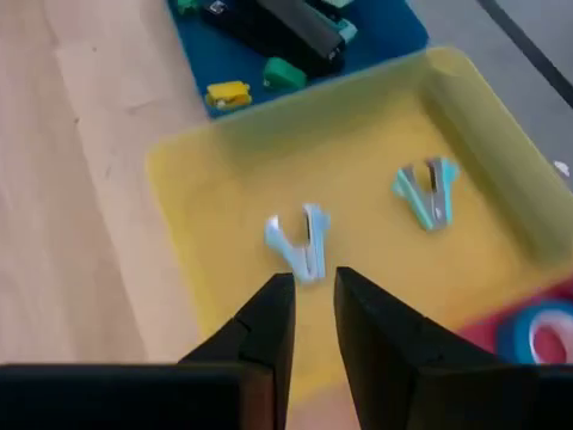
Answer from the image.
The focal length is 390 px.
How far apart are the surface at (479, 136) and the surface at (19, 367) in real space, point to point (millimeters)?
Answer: 341
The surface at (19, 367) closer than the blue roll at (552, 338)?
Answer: Yes
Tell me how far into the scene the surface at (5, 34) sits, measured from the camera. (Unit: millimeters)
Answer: 381
